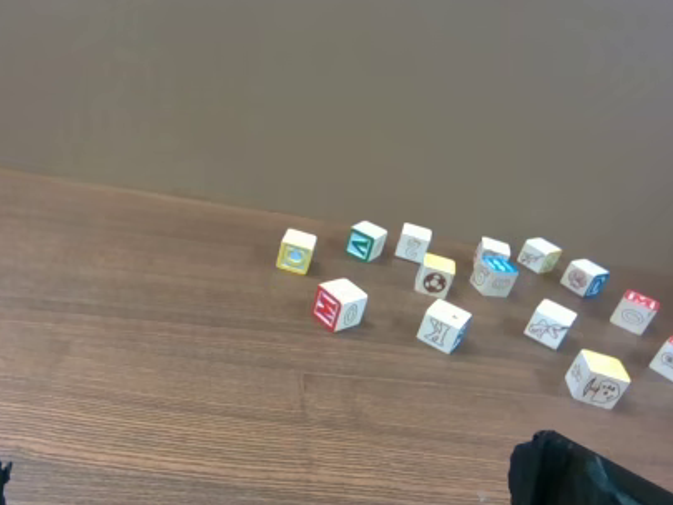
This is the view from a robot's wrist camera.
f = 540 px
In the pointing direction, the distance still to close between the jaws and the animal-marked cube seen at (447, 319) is 30.5 cm.
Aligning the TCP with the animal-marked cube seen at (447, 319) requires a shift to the right.
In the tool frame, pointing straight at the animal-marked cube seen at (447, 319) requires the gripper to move down.
